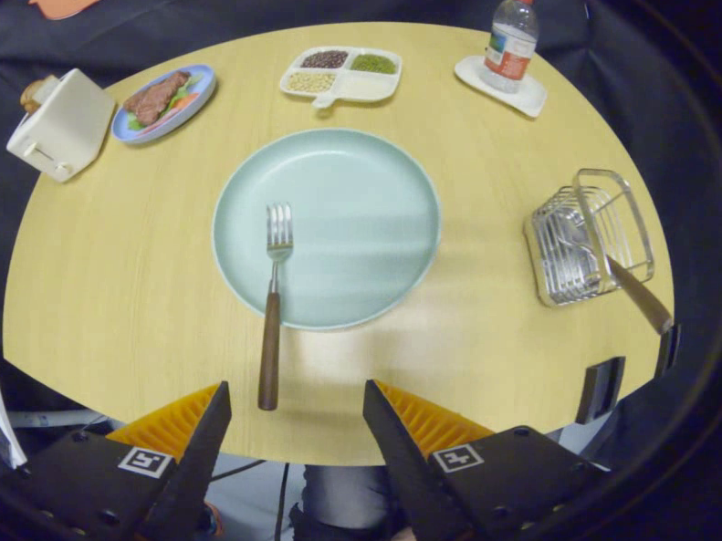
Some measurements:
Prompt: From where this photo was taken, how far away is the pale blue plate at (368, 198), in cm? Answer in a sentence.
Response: The pale blue plate at (368, 198) sits 26.7 cm from the camera.

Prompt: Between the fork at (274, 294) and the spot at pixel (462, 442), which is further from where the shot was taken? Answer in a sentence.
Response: Between the spot at pixel (462, 442) and the fork at (274, 294), the one lying at greater depth is the fork at (274, 294).

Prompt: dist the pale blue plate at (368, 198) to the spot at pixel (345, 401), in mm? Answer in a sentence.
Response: As the crow flies, the pale blue plate at (368, 198) to the spot at pixel (345, 401) is 207 mm.

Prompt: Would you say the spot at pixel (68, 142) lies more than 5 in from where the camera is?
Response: yes

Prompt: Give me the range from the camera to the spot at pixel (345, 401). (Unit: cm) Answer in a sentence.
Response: In camera coordinates, the spot at pixel (345, 401) has a depth of 22.2 cm.

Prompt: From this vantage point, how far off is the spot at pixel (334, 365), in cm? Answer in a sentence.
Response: Along the camera's viewing axis, the spot at pixel (334, 365) is 23.3 cm out.

